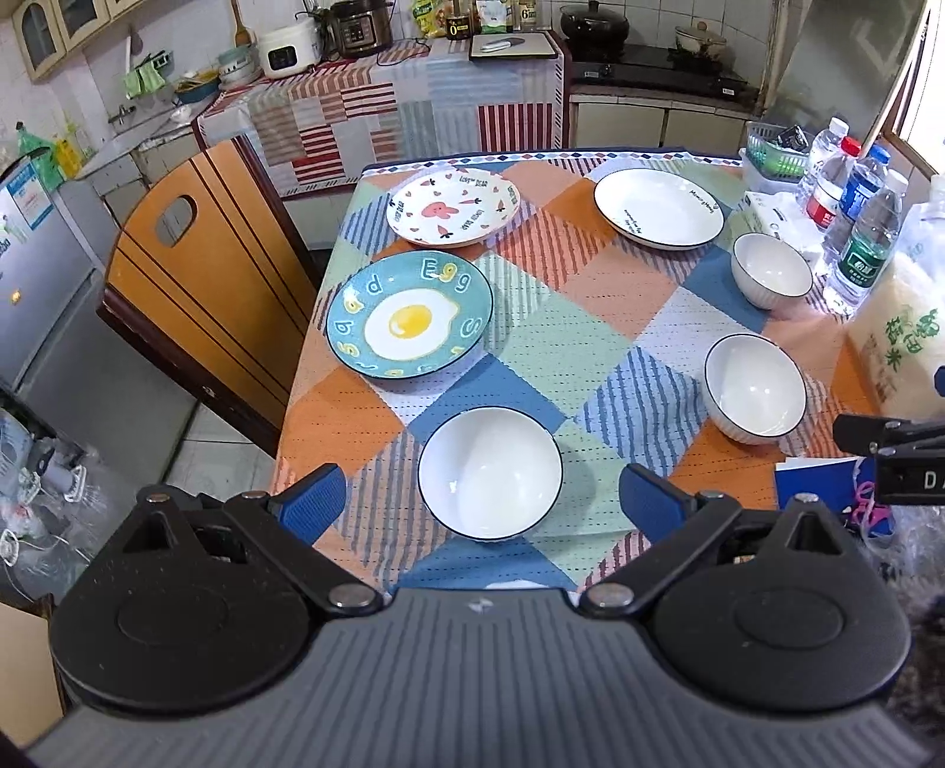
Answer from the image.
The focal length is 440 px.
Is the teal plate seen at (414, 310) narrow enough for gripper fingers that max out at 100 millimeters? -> no
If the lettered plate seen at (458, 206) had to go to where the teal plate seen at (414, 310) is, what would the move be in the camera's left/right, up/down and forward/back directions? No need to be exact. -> left by 46 millimeters, down by 177 millimeters, back by 114 millimeters
